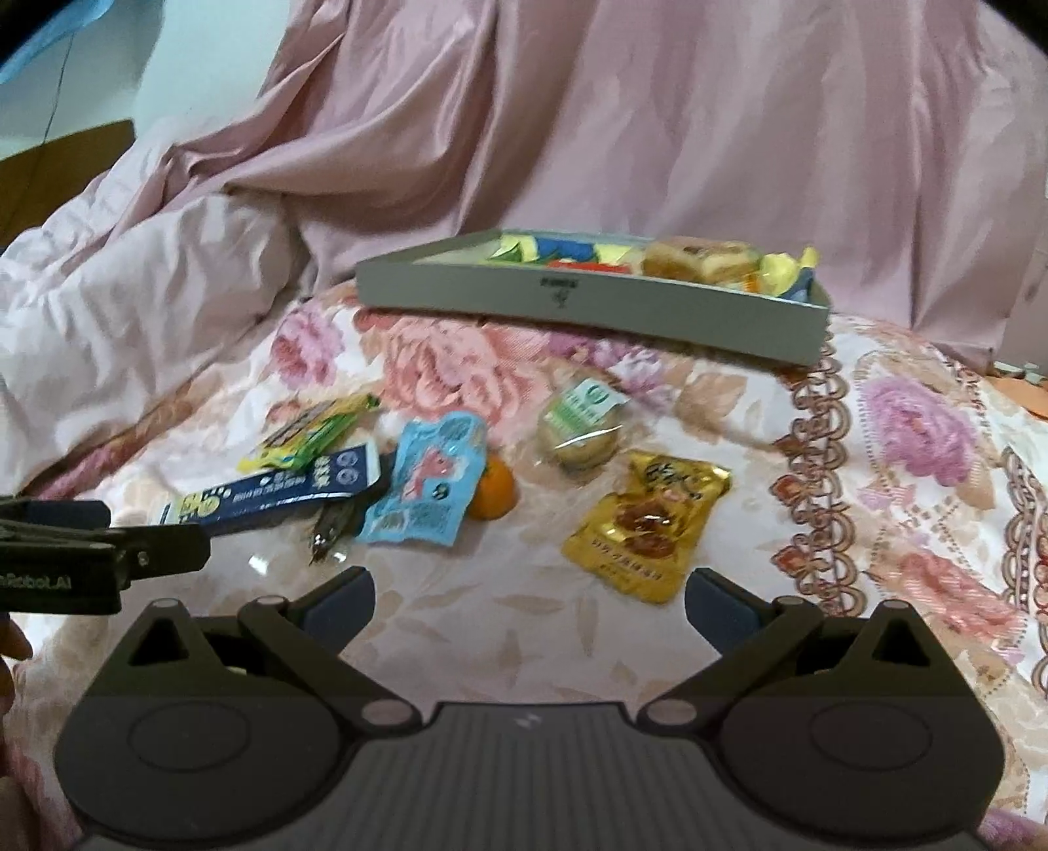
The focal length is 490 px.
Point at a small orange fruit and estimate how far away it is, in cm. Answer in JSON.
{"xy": [495, 495], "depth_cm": 26.0}
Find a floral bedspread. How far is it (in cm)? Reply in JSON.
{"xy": [734, 419], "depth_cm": 28.1}
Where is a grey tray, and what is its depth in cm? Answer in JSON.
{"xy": [590, 305], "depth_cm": 28.5}
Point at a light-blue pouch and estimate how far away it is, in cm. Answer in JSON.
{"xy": [430, 488], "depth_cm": 24.5}
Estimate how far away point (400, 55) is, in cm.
43.4
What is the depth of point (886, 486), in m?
0.24
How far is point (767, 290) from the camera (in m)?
0.28
